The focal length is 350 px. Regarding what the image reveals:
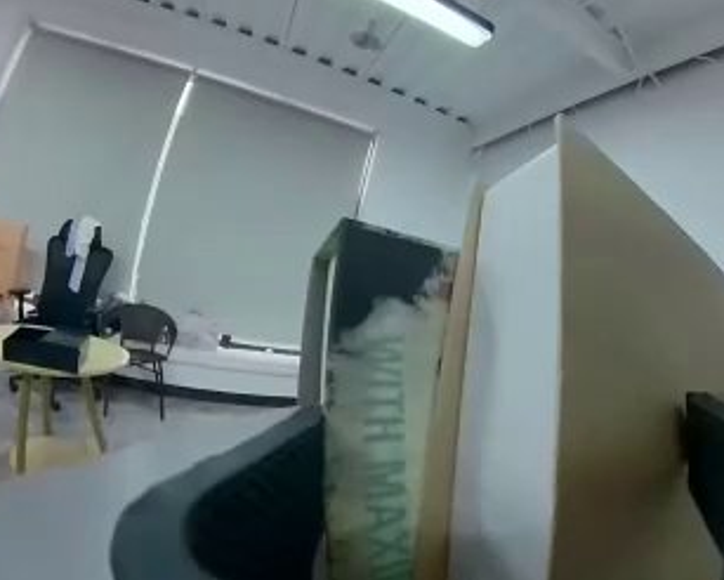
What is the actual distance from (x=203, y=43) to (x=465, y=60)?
219.8 centimetres

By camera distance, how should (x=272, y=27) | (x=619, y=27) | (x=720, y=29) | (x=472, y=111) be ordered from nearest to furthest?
(x=720, y=29) → (x=619, y=27) → (x=272, y=27) → (x=472, y=111)

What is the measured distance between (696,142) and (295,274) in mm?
3174

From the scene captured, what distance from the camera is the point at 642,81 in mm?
1515

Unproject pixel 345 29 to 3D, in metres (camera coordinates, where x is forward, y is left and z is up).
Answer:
(2.299, 0.257, 1.869)

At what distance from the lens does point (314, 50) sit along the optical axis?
8.921 ft

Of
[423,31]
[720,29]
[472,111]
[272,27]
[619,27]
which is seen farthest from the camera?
[472,111]

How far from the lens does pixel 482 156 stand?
3.370 m

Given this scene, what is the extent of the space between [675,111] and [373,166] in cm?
253.0

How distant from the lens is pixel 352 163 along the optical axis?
330.0cm

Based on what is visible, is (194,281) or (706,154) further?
(194,281)

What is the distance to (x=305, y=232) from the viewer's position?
10.782 feet

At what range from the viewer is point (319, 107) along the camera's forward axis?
3.015 meters

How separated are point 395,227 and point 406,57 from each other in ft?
4.965

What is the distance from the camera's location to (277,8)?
2.241 meters

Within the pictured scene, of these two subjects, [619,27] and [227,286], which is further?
[227,286]

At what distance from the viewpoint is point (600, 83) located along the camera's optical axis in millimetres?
1695

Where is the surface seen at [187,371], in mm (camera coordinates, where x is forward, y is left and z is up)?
(2954, 1386, -646)

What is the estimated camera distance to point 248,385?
10.128ft

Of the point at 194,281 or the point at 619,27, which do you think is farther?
the point at 194,281

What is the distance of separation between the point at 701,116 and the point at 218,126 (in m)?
3.576

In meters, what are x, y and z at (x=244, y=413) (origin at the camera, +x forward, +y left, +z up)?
(2.912, 0.935, -0.949)

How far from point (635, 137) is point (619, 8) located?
0.815 metres
